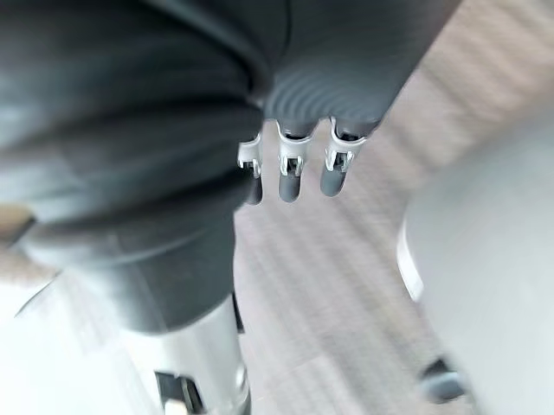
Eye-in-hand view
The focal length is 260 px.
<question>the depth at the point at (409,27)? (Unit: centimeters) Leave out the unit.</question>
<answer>6.6</answer>
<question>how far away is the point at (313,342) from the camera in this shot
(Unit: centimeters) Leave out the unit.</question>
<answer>55.7</answer>
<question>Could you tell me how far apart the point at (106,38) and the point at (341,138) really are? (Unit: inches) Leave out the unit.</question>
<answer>4.6</answer>
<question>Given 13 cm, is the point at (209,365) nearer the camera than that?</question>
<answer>yes</answer>
